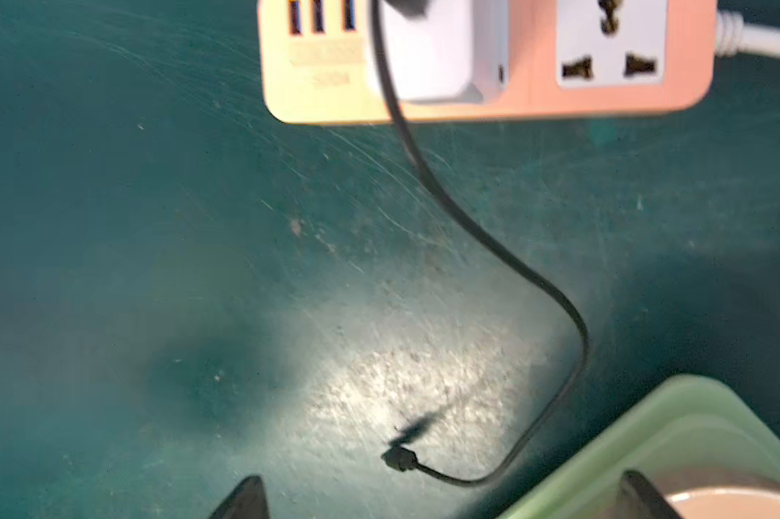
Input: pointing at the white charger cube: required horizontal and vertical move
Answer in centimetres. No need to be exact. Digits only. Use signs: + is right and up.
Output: (0, 7)
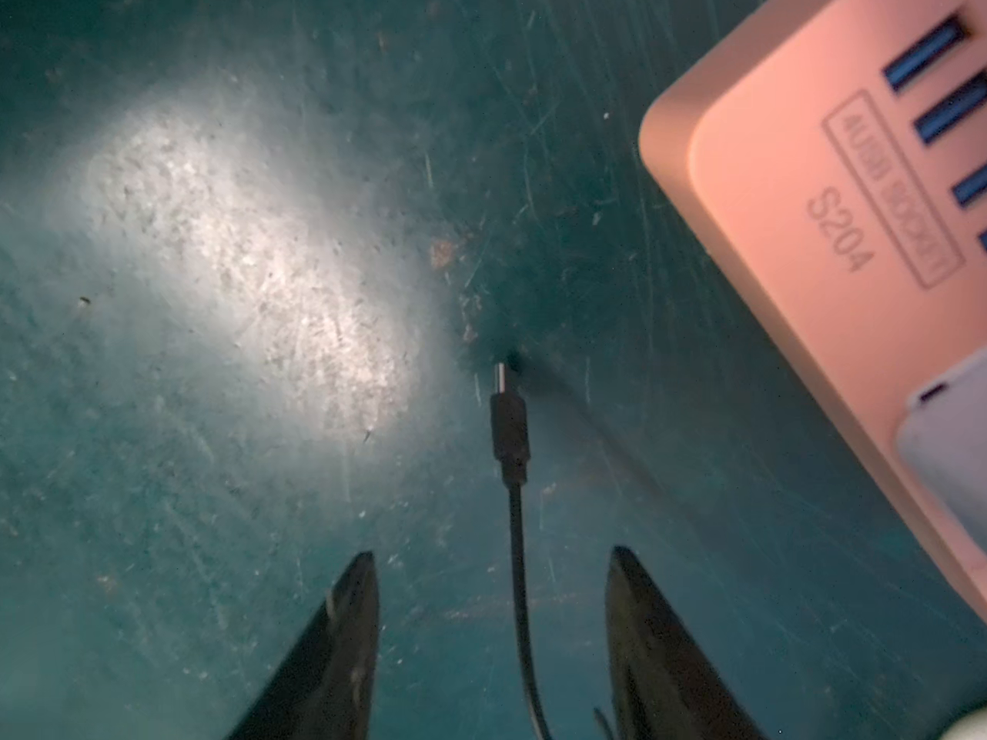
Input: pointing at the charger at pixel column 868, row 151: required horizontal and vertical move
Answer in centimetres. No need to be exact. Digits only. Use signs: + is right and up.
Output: (6, 7)
